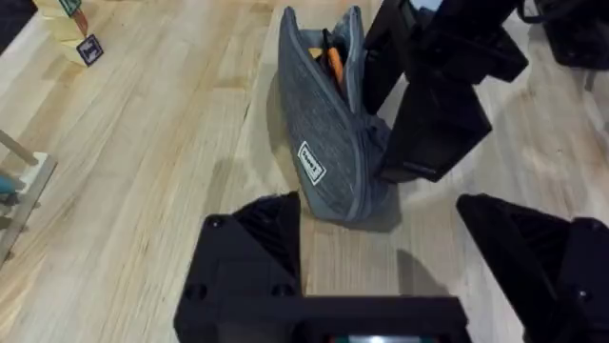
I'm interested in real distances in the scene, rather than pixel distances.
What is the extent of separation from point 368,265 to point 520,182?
0.19 m

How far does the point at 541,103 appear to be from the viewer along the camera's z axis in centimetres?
41.5

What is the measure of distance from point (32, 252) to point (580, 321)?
379 millimetres

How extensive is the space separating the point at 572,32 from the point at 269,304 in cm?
56.3

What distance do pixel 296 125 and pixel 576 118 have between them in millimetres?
336

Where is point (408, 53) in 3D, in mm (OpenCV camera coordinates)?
(63, -72, 206)

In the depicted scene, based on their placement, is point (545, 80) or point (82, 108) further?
point (545, 80)

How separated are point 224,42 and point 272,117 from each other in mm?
141

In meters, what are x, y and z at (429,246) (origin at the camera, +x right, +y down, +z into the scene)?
(0.118, 0.066, 0.320)

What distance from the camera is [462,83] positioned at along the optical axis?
0.20 metres

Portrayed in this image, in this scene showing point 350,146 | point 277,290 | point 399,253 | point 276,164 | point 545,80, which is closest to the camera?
point 277,290

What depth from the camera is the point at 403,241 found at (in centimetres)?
32.1

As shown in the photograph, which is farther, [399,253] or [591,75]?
[591,75]

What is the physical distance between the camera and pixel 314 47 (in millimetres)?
406

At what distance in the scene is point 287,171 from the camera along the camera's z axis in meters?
0.35

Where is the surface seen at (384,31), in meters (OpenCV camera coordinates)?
(0.062, -0.106, 0.258)

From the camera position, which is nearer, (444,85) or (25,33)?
(444,85)

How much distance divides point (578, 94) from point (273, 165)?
15.13 inches

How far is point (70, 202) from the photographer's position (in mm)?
330

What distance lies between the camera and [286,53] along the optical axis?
0.32 metres

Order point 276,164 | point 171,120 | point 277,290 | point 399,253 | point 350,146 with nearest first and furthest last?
point 277,290, point 350,146, point 399,253, point 276,164, point 171,120

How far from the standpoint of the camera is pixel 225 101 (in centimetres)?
40.0

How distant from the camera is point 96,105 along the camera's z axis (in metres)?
0.39
